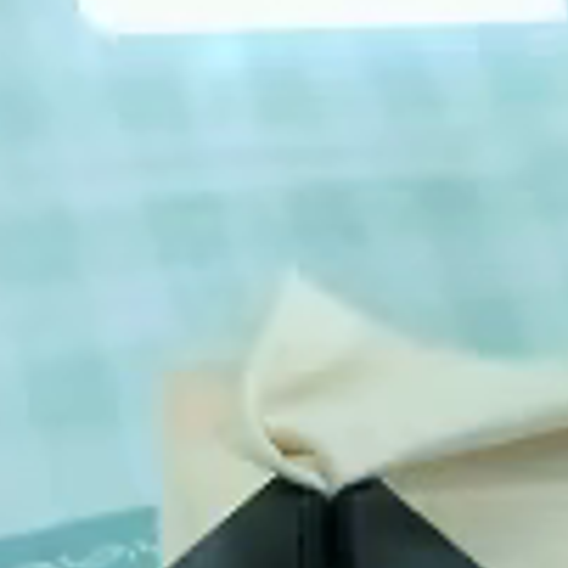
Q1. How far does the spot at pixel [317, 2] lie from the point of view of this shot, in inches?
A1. 29.6 inches

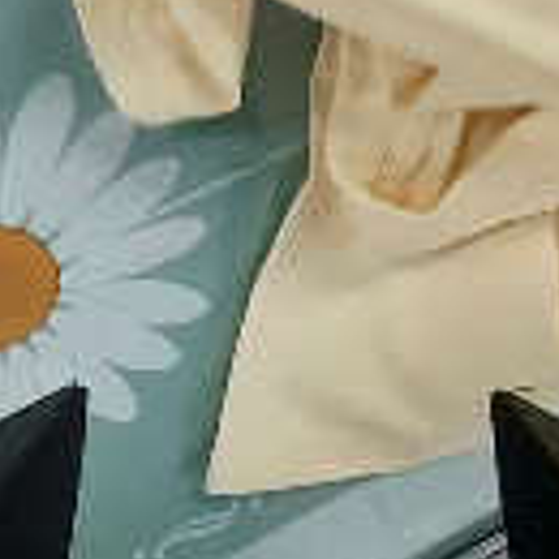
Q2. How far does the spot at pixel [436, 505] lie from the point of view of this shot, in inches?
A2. 14.9 inches

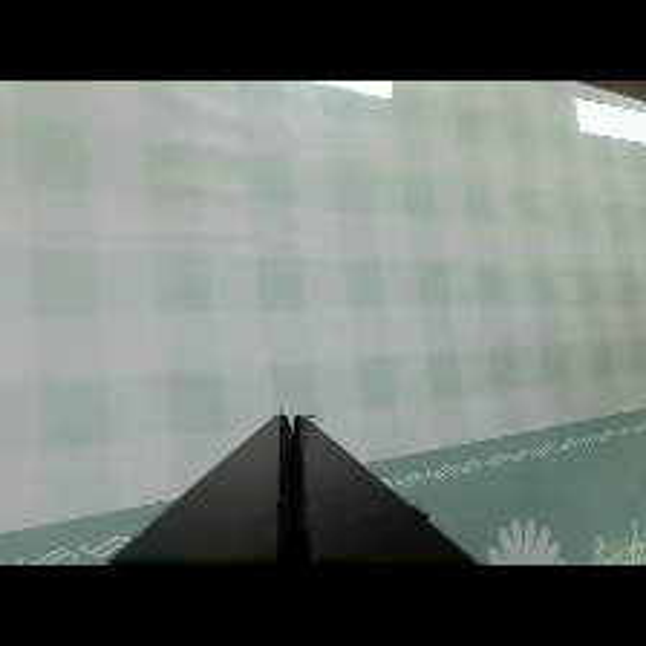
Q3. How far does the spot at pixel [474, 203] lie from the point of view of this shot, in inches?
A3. 24.8 inches

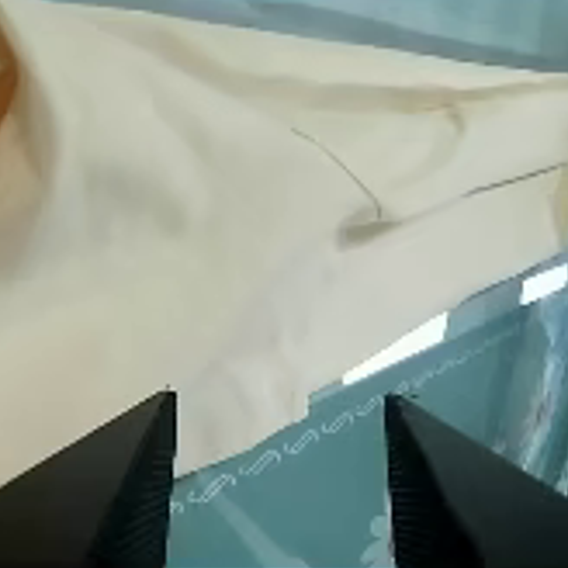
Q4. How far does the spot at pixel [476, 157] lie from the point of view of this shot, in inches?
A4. 18.8 inches

